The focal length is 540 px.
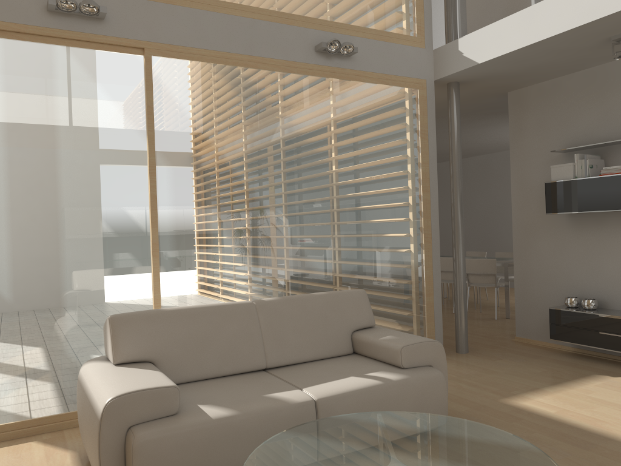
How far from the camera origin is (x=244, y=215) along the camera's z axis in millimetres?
4277

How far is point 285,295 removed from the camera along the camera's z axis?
4.45m

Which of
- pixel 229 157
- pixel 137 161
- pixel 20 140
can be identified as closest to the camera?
pixel 20 140

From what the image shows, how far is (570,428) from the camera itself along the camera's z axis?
333 cm

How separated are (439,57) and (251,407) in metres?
3.91

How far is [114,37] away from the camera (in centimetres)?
381

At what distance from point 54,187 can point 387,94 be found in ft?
9.72

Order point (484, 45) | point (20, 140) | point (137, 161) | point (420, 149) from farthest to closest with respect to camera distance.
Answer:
point (420, 149)
point (484, 45)
point (137, 161)
point (20, 140)

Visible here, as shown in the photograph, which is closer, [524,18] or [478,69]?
[524,18]

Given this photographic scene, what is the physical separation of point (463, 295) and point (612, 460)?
8.35 feet

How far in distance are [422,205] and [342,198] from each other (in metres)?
0.91

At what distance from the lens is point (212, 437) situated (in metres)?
2.50

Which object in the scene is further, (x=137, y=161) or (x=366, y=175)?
(x=366, y=175)

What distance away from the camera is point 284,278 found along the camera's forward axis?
444cm

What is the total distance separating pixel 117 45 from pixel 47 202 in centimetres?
122

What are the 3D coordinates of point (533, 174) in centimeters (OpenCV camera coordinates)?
(232, -61, 560)

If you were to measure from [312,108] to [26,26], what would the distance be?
218 cm

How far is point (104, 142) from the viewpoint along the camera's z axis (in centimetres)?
379

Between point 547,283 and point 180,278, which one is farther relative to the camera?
point 547,283

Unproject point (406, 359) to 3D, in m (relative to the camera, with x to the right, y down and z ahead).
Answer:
(0.58, 0.76, 3.25)

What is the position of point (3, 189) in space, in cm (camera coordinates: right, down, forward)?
(-199, -28, 349)

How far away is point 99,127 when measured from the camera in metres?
3.78

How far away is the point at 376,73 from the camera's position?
4.93m
